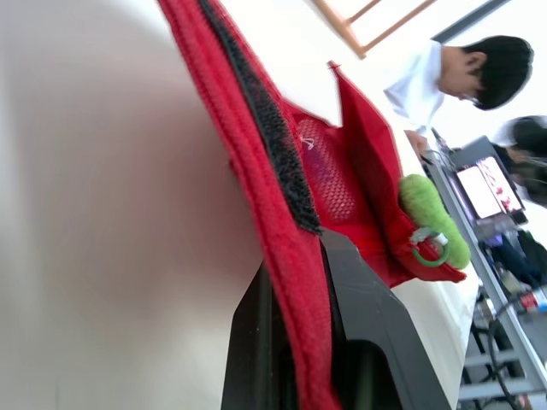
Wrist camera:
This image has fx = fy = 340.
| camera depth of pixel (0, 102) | 98 millimetres. |
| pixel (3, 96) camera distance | 100 millimetres. |
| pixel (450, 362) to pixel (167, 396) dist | 290 millimetres. |
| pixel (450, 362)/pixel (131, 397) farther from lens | Pixel (450, 362). |
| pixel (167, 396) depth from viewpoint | 97 millimetres. |
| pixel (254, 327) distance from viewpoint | 62 millimetres. |
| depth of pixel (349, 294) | 64 millimetres. |
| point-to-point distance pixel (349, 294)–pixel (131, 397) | 70 millimetres. |
